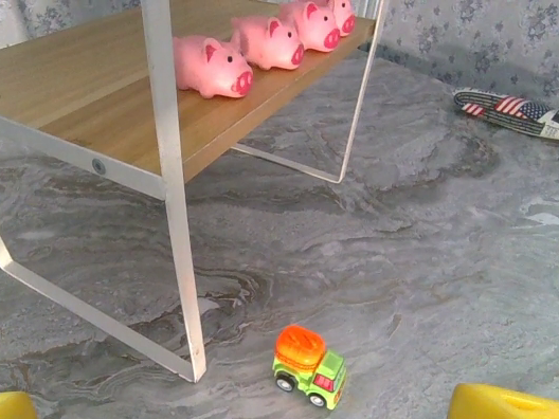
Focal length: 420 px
1. Would it be wrong to deny that the pink pig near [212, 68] is to the left of the orange-top truck, from the camera's perspective?
yes
2. If a scanner swept across the photo starting from its left edge, which would it reach first, the orange-top truck or the pink pig?
the pink pig
3. Turn the image a quarter turn anticlockwise: which of the orange-top truck or the pink pig is then nearer the right-hand edge?
the orange-top truck
